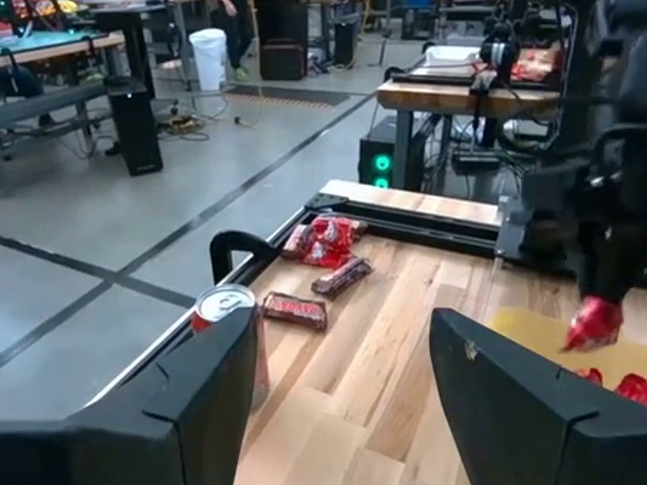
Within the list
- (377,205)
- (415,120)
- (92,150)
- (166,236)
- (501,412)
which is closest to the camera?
(501,412)

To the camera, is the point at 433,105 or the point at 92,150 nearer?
the point at 433,105

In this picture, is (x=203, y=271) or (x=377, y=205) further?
(x=203, y=271)

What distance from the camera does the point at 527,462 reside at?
6.9 cm

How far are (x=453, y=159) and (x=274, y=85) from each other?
3377mm

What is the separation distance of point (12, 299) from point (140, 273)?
0.58 metres

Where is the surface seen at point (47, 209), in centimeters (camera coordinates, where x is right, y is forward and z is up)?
(-177.0, 290.0, 21.1)

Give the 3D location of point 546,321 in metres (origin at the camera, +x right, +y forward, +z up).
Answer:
(0.229, 0.483, -0.081)

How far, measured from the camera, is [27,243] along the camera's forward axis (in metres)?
2.52

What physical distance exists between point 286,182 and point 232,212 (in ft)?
1.74

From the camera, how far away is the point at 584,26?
54.4 centimetres

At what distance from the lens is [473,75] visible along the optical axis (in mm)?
1750

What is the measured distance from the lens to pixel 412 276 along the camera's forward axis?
666 mm

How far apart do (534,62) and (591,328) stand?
1640 mm

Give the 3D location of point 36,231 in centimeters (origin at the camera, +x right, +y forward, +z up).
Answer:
(-168.8, 265.0, 6.7)

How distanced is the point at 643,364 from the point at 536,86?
4.821 feet

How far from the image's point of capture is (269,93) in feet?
17.26

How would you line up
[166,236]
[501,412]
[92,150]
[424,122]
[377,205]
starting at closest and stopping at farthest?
[501,412]
[377,205]
[424,122]
[166,236]
[92,150]

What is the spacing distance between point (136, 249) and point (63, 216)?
719 millimetres

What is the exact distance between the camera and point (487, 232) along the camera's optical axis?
0.74 meters

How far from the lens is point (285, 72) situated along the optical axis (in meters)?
5.57

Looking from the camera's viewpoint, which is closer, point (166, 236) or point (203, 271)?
point (203, 271)

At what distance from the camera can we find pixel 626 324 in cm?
57.2
